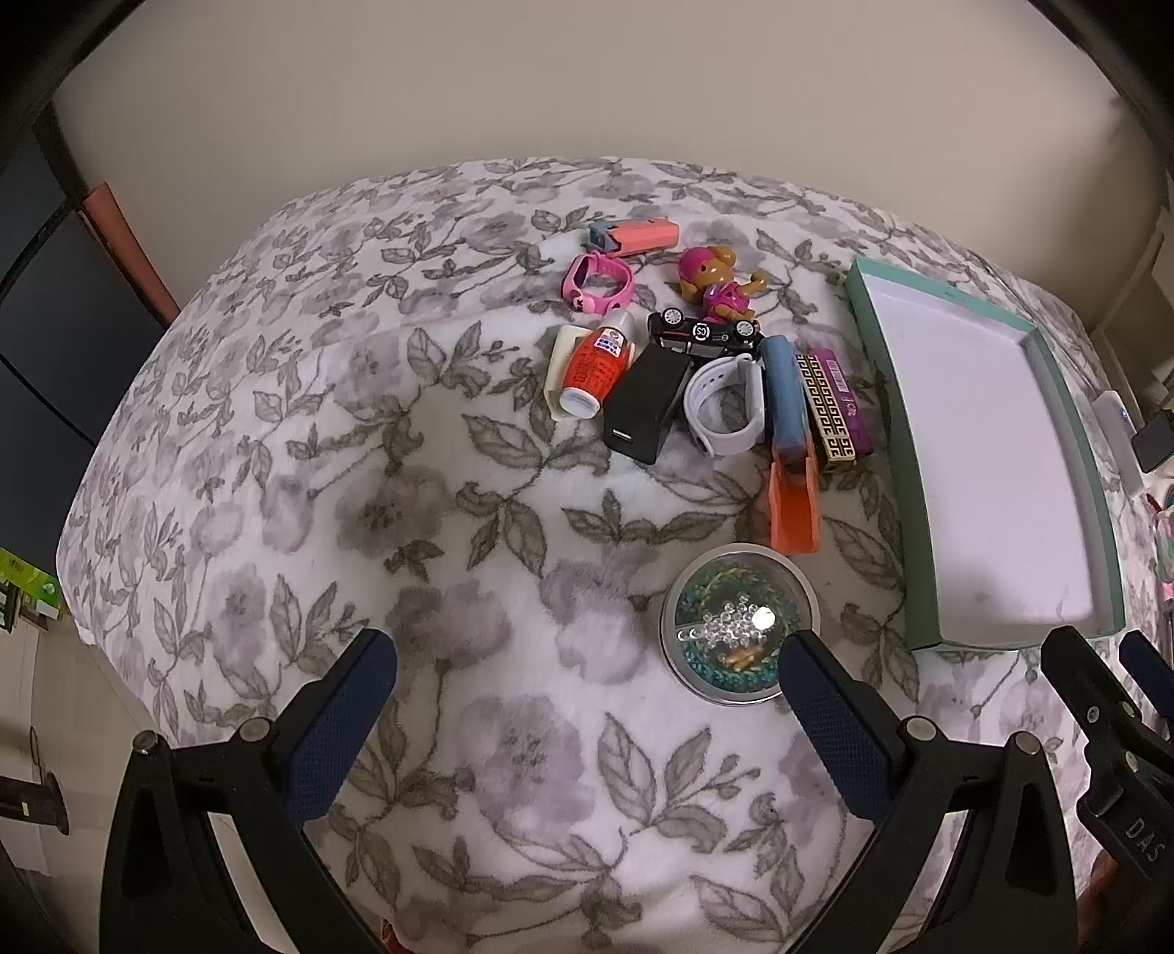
Prompt: Using a camera-centered coordinate system with x right, y down, z forward, where is the pink watch, in m?
Response: 0.006, -0.187, 0.314

Prompt: Where in 3D space is the glue bottle, relative to the camera? Use the camera axes x right, y down, z forward and give the answer in m.
Response: 0.008, -0.077, 0.224

